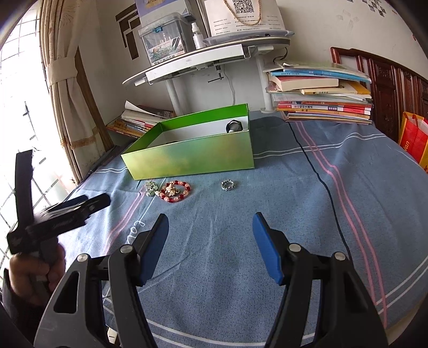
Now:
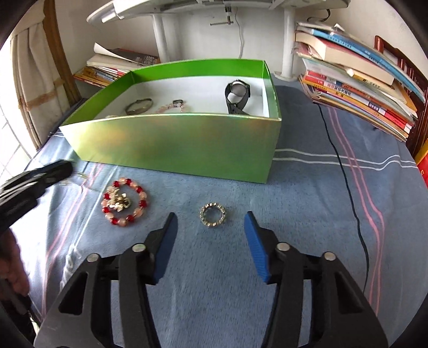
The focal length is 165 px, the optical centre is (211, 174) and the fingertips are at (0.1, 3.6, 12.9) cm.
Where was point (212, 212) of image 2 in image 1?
[227, 183]
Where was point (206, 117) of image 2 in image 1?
[213, 137]
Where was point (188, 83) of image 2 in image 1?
[200, 127]
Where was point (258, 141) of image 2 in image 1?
[242, 144]
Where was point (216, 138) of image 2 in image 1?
[222, 147]
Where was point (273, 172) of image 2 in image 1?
[258, 163]
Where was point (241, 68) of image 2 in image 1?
[234, 111]
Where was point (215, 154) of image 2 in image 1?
[223, 156]
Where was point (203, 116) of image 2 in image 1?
[212, 136]
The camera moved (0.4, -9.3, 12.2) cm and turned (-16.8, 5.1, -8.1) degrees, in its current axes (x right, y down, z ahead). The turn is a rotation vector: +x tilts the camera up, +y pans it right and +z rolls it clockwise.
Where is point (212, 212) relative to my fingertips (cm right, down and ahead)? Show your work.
In image 1: (227, 183)
Lens distortion: small
Corrected for the turn = (227, 183) rotated by (16.8, -5.1, 8.1) degrees = (214, 135)
Parallax in y = 135 - 212 = -77 px
Pixels from centre = 135 - 174 = -39 px
Depth = (focal length * move down - pixels from centre * move ahead) / parallax = (165 * (-9.3) - (-39) * 12.2) / (-77) = (-1534.5 - (-475.8)) / (-77) = -1058.7 / (-77) = 13.7 cm
Right of the camera = (x - centre x) * depth / focal length = (212 - 211) * 13.7 / 165 = 0.1 cm
Down from the camera = (y - centre y) * depth / focal length = (212 - 174) * 13.7 / 165 = 3.2 cm
Offset = (right, down, depth) - fingertips = (0.1, 3.2, 13.7) - (0.1, 3.6, 12.9) = (0.0, -0.4, 0.8) cm
Between the fingers? maybe
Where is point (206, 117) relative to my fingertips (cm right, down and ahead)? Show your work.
In image 1: (213, 137)
Lens distortion: small
Corrected for the turn = (213, 137) rotated by (16.8, -5.1, 8.1) degrees = (207, 81)
Parallax in y = 81 - 117 = -36 px
Pixels from centre = 81 - 174 = -93 px
Depth = (focal length * move down - pixels from centre * move ahead) / parallax = (165 * (-9.3) - (-93) * 12.2) / (-36) = (-1534.5 - (-1134.6)) / (-36) = -399.9 / (-36) = 11.1 cm
Right of the camera ~ -0.3 cm
Down from the camera ~ -4.0 cm
Offset = (right, down, depth) - fingertips = (-0.3, -4.0, 11.1) - (0.1, 3.6, 12.9) = (-0.4, -7.6, -1.8) cm
Between the fingers? no
